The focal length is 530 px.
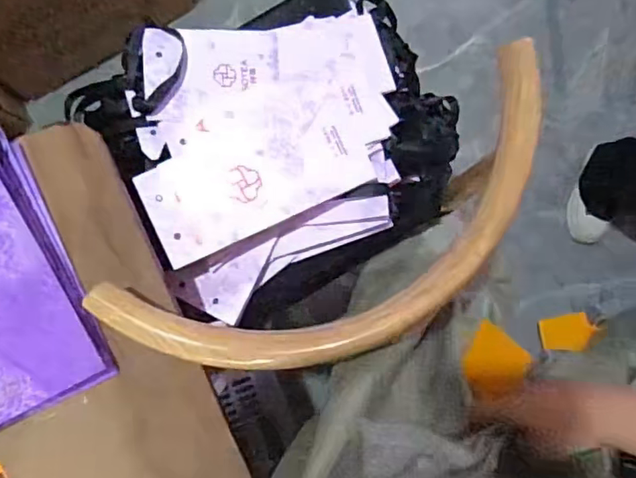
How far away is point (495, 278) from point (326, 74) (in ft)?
1.603

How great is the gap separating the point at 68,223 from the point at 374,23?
0.498m

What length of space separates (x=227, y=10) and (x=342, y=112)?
0.717m

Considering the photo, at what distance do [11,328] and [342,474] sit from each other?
354 mm

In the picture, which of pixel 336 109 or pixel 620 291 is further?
pixel 620 291

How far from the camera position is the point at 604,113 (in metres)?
1.190

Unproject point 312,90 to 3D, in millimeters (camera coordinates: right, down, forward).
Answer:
(-6, -184, 662)

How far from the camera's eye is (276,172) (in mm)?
636

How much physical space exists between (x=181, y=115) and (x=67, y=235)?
21.6 centimetres

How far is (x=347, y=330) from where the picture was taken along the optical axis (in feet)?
1.667

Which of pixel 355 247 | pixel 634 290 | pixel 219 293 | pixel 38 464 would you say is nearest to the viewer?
pixel 38 464

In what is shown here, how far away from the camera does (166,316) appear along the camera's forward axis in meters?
0.519

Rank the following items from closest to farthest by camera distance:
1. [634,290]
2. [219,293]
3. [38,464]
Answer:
[38,464], [219,293], [634,290]

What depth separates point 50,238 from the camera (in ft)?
1.791

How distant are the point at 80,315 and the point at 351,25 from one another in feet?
1.699

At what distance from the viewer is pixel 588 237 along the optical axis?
115.6cm

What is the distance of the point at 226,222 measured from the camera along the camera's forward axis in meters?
0.633

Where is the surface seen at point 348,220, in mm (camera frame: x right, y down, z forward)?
(39, -24, 682)

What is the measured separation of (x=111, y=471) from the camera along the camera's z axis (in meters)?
0.569

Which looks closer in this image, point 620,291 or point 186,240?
point 186,240

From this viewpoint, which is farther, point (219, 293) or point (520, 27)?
point (520, 27)

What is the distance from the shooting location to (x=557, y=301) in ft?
3.862

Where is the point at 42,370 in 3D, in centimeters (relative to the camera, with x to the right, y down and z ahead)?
(-27.5, 13.1, 53.4)
